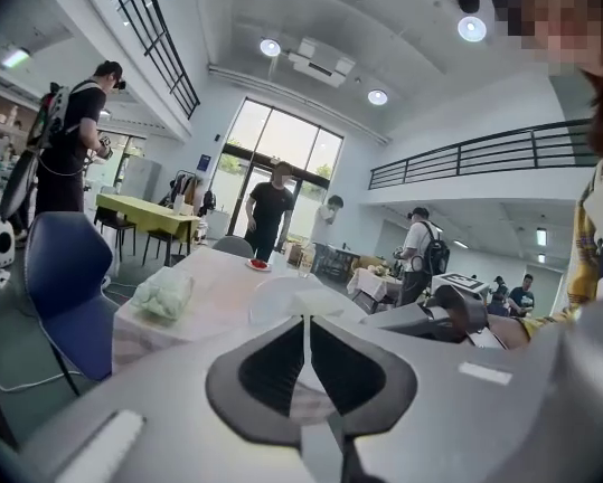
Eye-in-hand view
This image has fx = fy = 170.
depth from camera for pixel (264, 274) 77.7 cm
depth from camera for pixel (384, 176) 457.0 cm
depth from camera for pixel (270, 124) 428.1 cm
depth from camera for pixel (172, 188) 337.8 cm
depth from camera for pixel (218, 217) 410.3 cm
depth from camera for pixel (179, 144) 351.9 cm
